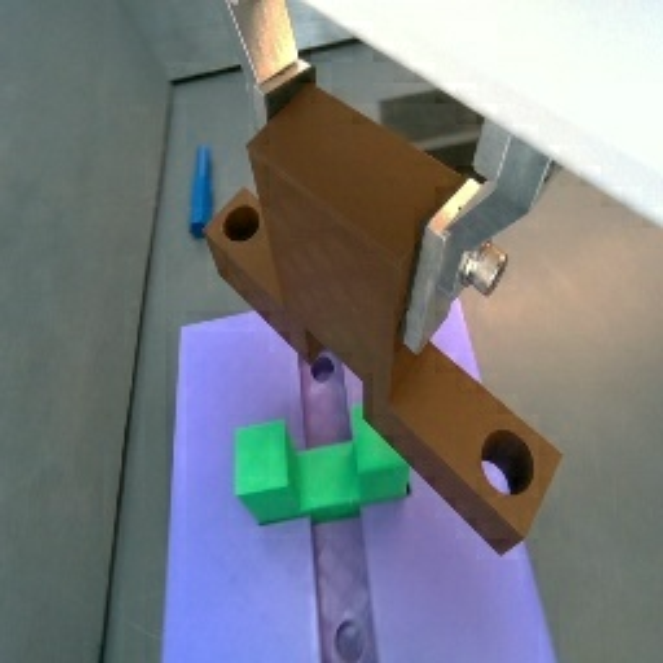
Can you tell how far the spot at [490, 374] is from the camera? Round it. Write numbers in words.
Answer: thirty-five centimetres
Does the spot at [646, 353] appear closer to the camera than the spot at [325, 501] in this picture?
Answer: no
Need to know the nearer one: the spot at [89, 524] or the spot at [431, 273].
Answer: the spot at [431, 273]
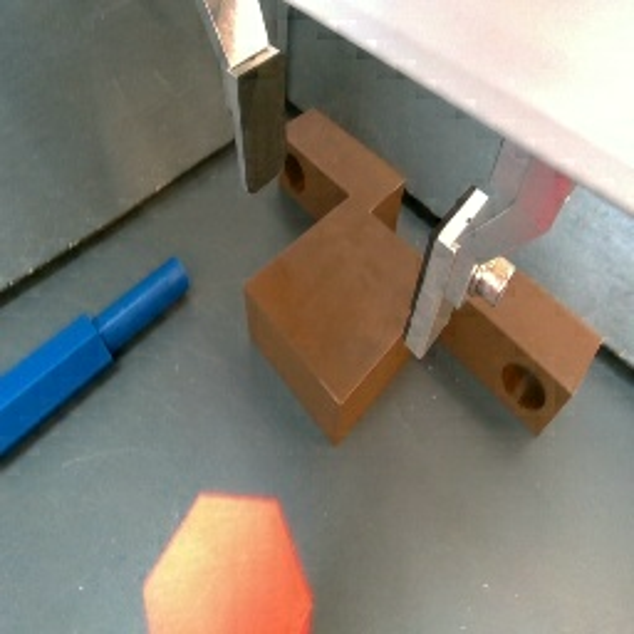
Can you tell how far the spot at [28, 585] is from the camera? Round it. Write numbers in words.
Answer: fourteen centimetres
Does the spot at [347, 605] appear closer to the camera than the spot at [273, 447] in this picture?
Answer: yes
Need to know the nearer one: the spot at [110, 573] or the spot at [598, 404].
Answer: the spot at [110, 573]
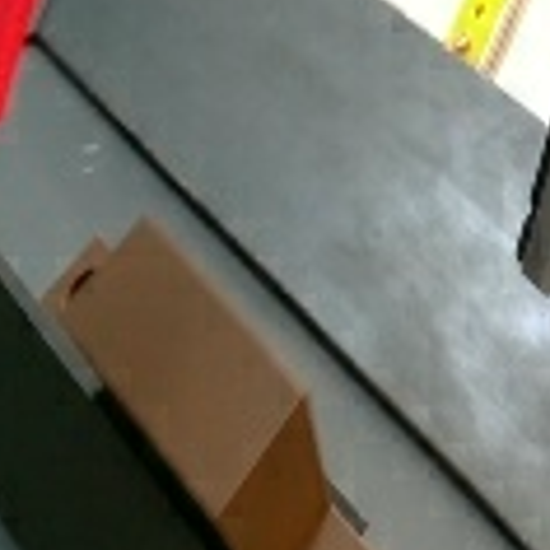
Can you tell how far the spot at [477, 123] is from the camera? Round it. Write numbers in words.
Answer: forty-nine centimetres
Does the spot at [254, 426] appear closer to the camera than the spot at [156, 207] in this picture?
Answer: yes
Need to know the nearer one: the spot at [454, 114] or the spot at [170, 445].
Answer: the spot at [170, 445]
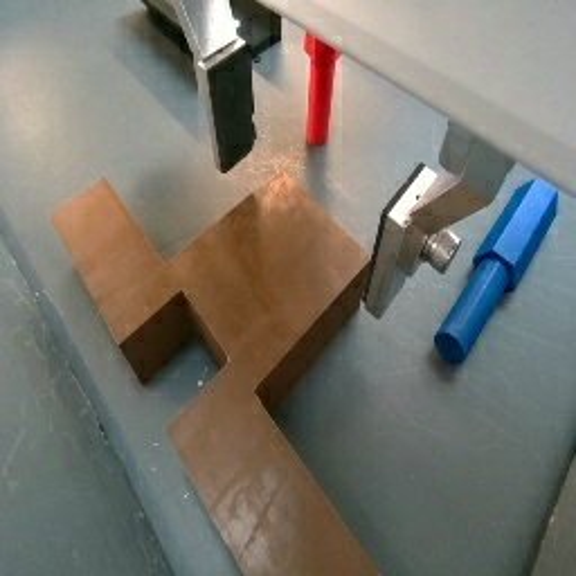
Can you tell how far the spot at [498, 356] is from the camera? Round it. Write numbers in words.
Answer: seventeen centimetres
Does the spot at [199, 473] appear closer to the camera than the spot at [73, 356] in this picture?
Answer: yes
